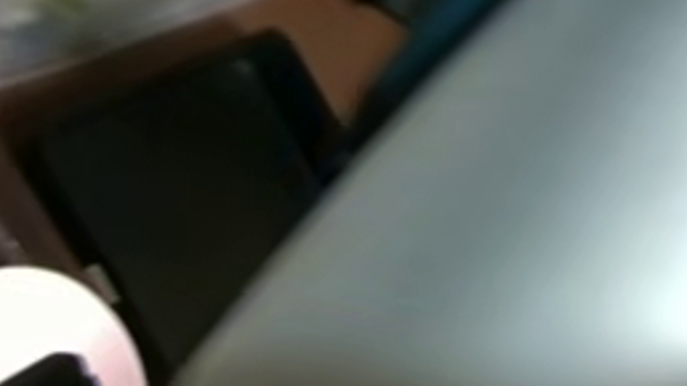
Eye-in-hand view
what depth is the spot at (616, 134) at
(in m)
0.10
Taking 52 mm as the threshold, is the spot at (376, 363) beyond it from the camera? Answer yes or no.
yes
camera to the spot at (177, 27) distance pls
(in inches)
25
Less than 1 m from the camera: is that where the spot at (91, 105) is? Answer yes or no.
yes
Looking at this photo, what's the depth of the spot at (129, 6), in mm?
600
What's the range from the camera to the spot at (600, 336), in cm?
8
